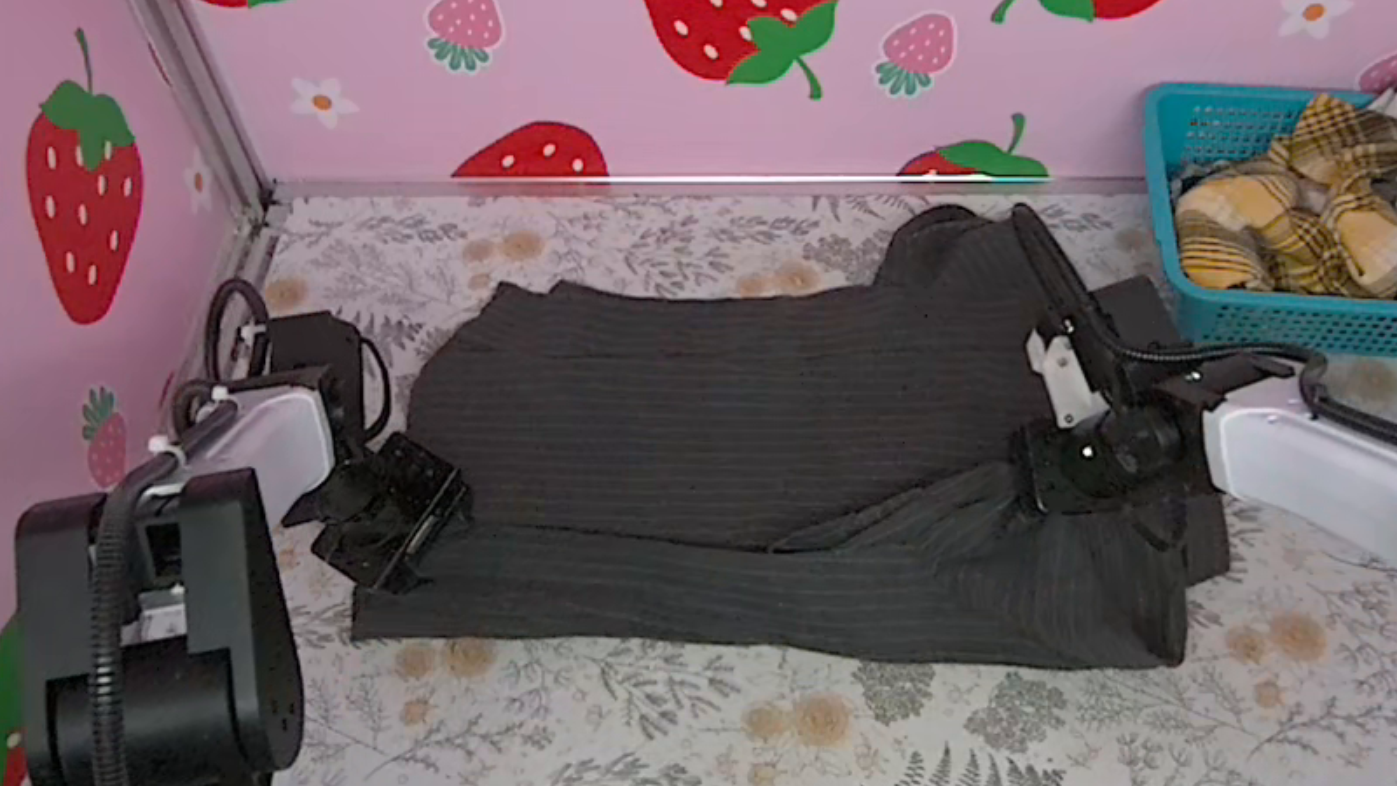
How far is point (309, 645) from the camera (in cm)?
94.1
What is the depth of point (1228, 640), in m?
0.947
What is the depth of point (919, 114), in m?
1.205
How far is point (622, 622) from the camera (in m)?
0.931
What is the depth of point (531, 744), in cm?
89.2
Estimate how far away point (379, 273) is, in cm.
117.1
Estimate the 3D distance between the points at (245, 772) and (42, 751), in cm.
7.5
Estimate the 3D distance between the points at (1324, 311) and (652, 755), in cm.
64.1
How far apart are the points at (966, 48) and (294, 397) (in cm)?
68.3
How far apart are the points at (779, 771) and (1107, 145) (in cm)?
67.2
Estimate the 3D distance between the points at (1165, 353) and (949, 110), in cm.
47.6
